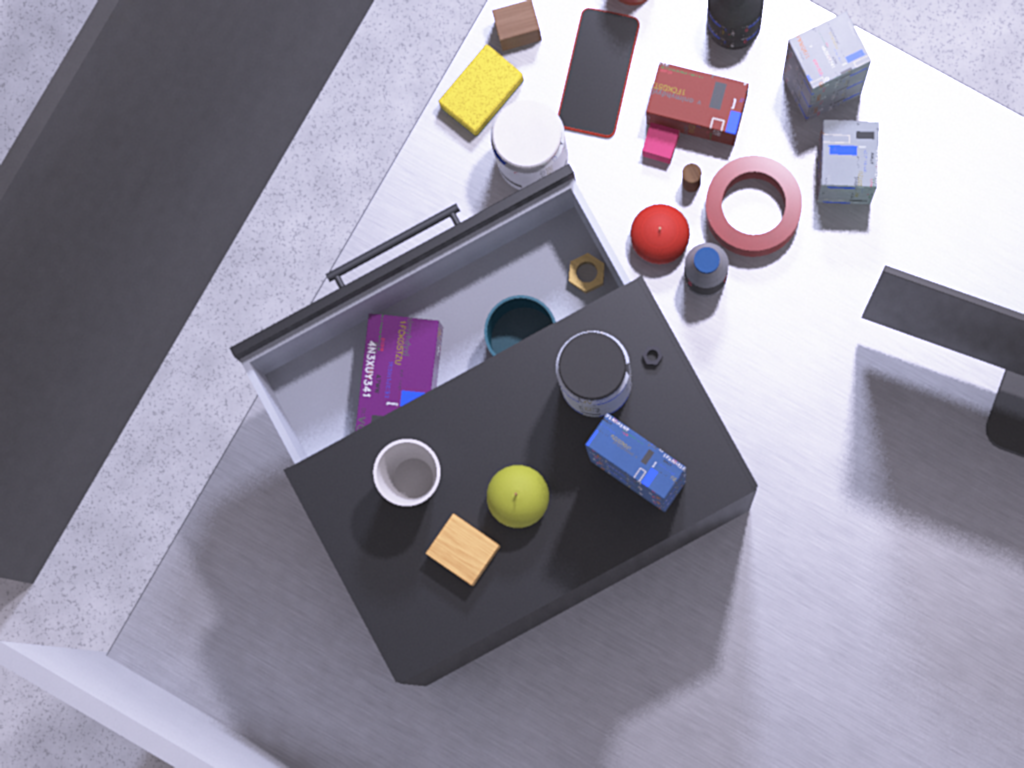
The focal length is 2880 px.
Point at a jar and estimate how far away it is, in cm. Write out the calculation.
Pixel: (528, 142)
Edge pixels: (495, 157), (560, 122)
Size in pixels = sqrt((560 - 495)**2 + (157 - 122)**2) = 74 px
Physical size ~ 8.6 cm
Depth = focal length * physical size / size in pixels = 2880 * 8.6 / 74 = 334.7 cm
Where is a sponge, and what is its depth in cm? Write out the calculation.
Pixel: (481, 90)
Edge pixels: (456, 120), (506, 60)
Size in pixels = sqrt((506 - 456)**2 + (120 - 60)**2) = 78 px
Physical size ~ 9.5 cm
Depth = focal length * physical size / size in pixels = 2880 * 9.5 / 78 = 350.8 cm
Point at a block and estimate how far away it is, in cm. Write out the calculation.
Pixel: (463, 549)
Edge pixels: (440, 534), (486, 565)
Size in pixels = sqrt((486 - 440)**2 + (565 - 534)**2) = 55 px
Physical size ~ 6.0 cm
Depth = focal length * physical size / size in pixels = 2880 * 6.0 / 55 = 314.2 cm
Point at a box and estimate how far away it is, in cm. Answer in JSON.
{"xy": [826, 66], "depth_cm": 329.3}
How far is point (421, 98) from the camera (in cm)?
419.2
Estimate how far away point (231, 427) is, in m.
4.154
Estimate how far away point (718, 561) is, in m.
3.421
